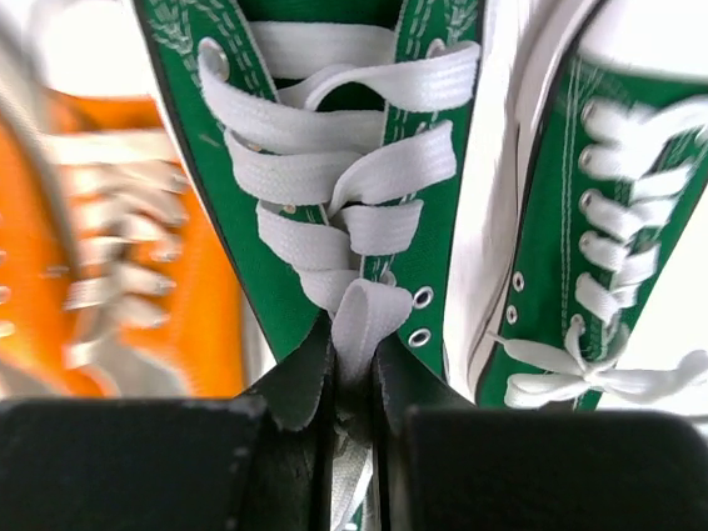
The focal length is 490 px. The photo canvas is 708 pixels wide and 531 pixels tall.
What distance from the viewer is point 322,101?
0.314 ft

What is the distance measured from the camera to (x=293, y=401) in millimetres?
78

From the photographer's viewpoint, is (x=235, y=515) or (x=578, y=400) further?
(x=578, y=400)

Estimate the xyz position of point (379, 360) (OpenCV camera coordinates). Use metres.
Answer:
(0.005, 0.019, 0.100)

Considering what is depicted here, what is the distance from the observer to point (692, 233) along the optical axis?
9.90 inches

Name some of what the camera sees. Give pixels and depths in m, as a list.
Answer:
- green shoe [338, 141]: 0.095 m

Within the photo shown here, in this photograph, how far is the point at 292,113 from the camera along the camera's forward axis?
0.091 m

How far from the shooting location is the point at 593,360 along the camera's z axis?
19.5cm

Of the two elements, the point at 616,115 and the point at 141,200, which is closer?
the point at 616,115

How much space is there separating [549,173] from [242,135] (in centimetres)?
15.1

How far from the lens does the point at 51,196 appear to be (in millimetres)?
221

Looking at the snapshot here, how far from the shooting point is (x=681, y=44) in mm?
174

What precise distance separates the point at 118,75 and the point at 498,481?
20.9 cm

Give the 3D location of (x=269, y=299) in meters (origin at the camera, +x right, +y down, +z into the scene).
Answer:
(-0.024, 0.010, 0.140)

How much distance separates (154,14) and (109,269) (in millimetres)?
143

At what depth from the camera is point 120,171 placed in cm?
19.8
